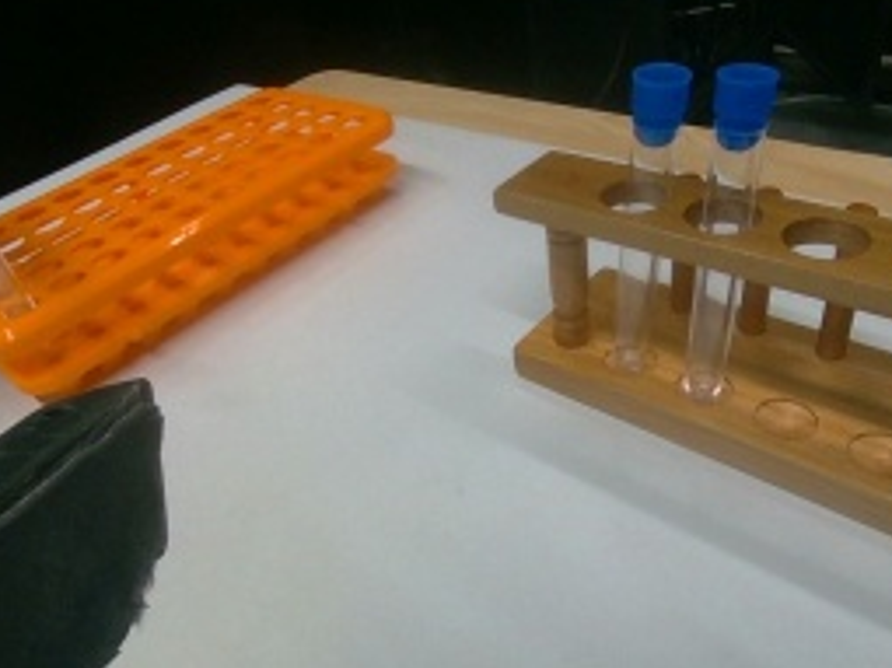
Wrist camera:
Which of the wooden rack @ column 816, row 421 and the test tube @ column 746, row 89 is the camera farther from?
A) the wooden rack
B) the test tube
A
